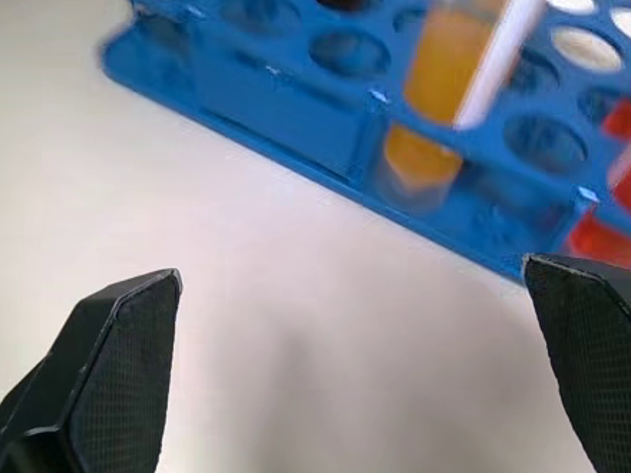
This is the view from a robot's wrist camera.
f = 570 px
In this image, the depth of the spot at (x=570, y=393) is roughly 88mm.
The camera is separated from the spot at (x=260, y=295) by 184mm.
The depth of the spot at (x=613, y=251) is 184mm.
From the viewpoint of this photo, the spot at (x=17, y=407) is 61mm away.
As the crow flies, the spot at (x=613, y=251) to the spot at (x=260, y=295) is 116mm.
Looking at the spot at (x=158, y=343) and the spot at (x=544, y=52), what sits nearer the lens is the spot at (x=158, y=343).
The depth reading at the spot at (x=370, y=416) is 164mm.
